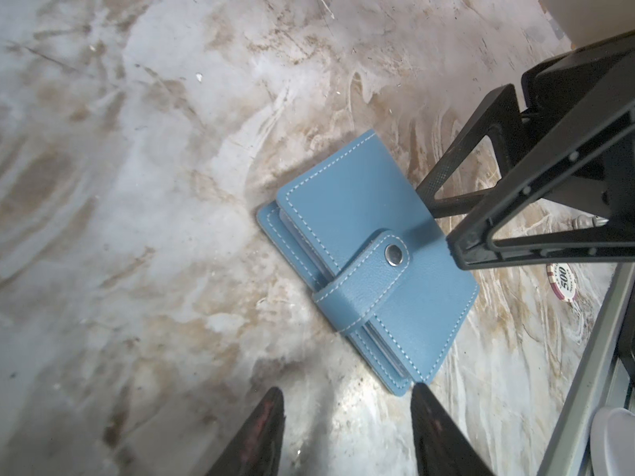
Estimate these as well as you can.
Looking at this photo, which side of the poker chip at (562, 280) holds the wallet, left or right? left
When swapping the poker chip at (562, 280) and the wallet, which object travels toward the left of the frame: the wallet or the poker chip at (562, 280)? the poker chip
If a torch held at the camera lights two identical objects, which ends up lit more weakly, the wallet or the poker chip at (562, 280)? the poker chip
